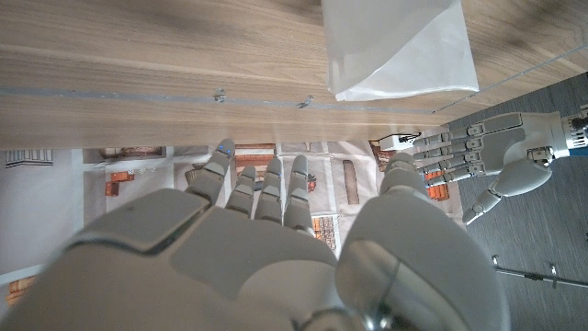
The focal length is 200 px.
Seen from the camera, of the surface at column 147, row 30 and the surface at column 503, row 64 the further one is the surface at column 503, row 64.
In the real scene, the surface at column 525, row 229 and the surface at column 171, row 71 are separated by 212.9 centimetres, point to point.
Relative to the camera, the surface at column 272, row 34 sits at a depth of 23.9 centimetres.
